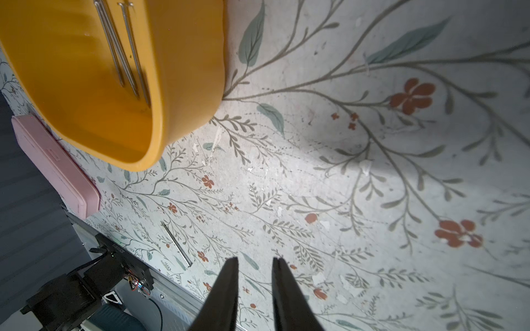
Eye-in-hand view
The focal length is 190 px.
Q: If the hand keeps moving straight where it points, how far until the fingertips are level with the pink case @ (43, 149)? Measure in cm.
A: I'd say 23.1 cm.
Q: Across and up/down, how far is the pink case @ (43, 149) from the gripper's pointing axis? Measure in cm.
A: The sideways and vertical offset from the gripper's axis to the pink case @ (43, 149) is 37.6 cm left and 3.9 cm down.
